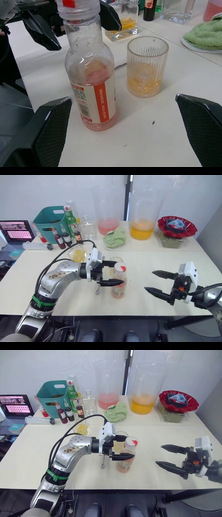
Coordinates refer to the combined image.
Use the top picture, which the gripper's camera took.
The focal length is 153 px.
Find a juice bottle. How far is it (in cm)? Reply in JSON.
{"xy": [91, 71], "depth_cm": 17.1}
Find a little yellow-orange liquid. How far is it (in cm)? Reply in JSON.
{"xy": [144, 83], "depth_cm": 27.3}
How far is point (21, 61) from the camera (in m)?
0.40
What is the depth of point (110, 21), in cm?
19.6
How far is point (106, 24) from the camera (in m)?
0.20
